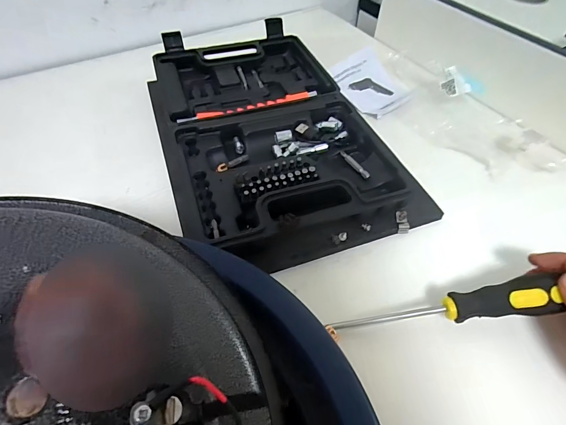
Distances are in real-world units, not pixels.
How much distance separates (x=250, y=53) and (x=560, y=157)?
16.40 inches

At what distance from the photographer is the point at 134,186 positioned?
36.0 cm

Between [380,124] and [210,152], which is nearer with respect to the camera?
[210,152]

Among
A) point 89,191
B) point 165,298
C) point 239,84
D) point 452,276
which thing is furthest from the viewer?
point 239,84

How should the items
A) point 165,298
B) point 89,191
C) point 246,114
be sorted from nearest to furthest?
point 165,298 < point 89,191 < point 246,114

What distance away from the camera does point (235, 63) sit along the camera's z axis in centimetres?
47.9

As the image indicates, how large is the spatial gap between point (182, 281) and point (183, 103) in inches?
11.70

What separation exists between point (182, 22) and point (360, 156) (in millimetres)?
400

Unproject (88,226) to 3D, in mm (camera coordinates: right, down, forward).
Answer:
(-97, 7, 172)

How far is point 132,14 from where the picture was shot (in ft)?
1.74

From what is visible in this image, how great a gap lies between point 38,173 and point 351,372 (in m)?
0.38

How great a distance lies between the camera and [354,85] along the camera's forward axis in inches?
19.03

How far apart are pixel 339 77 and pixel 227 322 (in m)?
0.41

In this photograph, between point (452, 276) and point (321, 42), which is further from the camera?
point (321, 42)

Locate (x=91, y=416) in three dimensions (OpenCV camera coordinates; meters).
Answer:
(-0.078, 0.083, 0.141)

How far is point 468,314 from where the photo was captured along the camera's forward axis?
261 mm

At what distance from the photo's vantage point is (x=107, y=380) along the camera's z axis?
14.7 centimetres

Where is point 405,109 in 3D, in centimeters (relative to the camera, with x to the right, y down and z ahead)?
(16.5, -13.9, 46.6)

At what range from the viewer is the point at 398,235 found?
0.33 metres

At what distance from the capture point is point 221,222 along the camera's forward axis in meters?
0.31

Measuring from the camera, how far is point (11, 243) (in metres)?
0.16

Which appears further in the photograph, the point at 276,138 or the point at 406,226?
the point at 276,138

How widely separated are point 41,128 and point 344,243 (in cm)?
39.2
